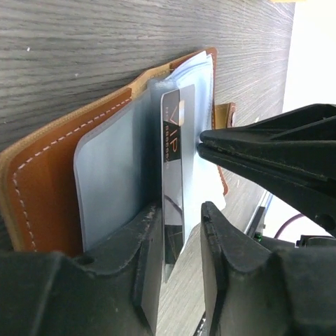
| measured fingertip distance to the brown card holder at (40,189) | 79mm |
